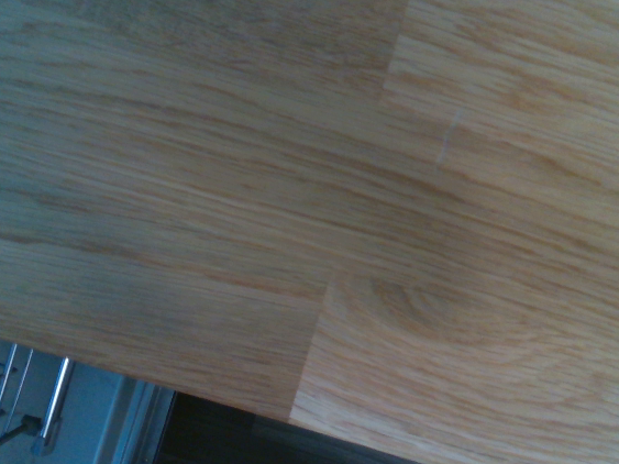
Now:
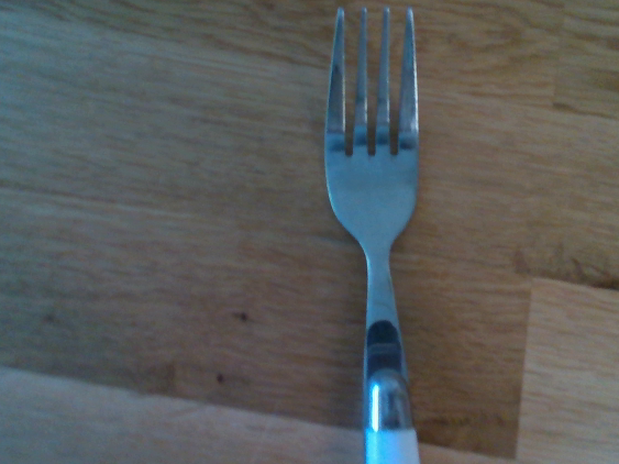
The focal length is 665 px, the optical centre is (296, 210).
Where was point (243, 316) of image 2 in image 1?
out of view
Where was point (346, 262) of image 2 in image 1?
out of view
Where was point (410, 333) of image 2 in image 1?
out of view
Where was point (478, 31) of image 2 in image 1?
out of view
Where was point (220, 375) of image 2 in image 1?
out of view
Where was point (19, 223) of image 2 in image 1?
out of view
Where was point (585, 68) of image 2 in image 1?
out of view
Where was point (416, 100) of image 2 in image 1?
out of view
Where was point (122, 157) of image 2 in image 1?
out of view
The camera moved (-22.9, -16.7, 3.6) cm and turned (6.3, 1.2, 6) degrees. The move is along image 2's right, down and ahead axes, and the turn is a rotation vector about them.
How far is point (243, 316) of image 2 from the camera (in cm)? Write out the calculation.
Same point in image 1: out of view, so can't triangulate
Depth by eye ≈ 19.4 cm
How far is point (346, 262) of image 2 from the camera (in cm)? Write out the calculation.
Same point in image 1: out of view, so can't triangulate
Depth by eye ≈ 19.7 cm
